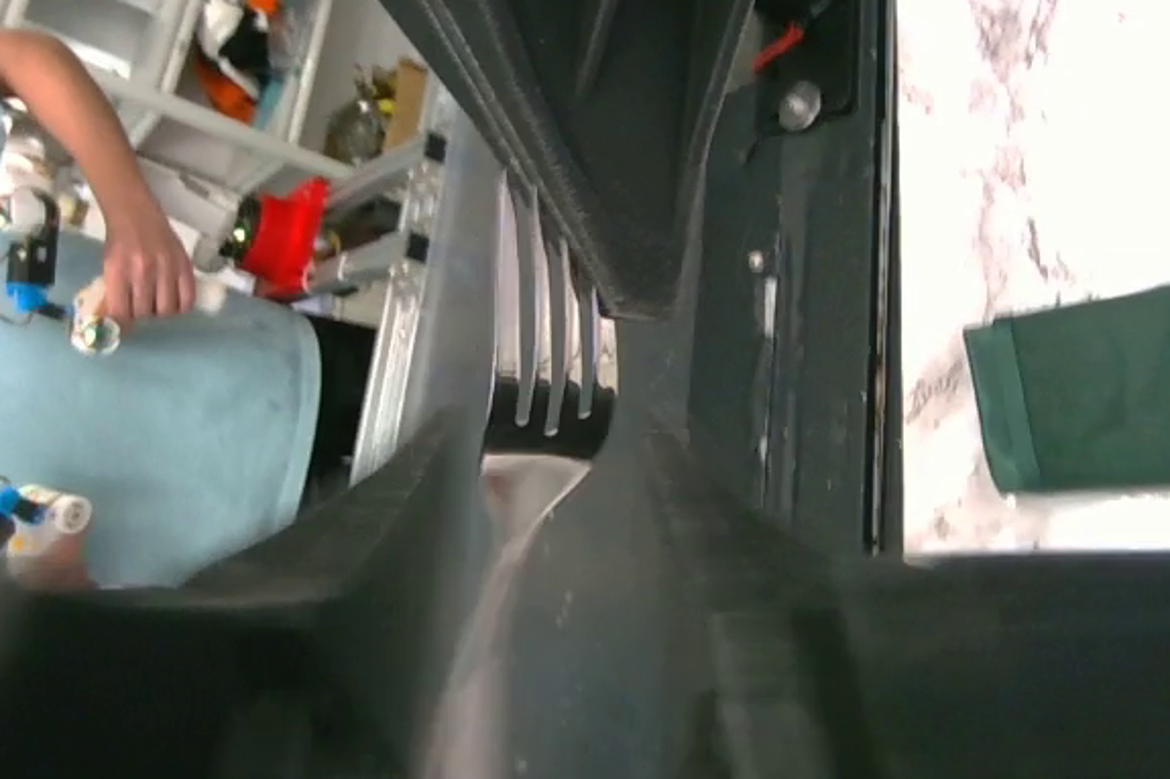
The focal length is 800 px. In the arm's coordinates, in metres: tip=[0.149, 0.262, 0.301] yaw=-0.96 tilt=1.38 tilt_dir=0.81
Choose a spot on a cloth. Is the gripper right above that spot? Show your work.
Cloth: pixel (1101, 395)
Spot straight below the gripper: (1077, 555)
Offset right in the picture ≈ 0.030 m
Offset up in the picture ≈ 0.057 m
Picture right, in the arm's axes = (cos(yaw), sin(yaw)) = (cos(-0.96), sin(-0.96)) = (0.574, -0.819)
Picture up, in the arm's axes = (-sin(yaw), cos(yaw)) = (0.819, 0.574)
Move = offset right × picture right + offset up × picture up = 0.030 × (0.574, -0.819) + 0.057 × (0.819, 0.574) = (0.064, 0.008) m
Target = tip + move = (0.149, 0.262) + (0.064, 0.008) = (0.213, 0.270) m
Length of the move = √(0.064² + 0.008²) = 0.064 m
Lined up (within 0.02 m)? 0.064 ≥ 0.02, so no
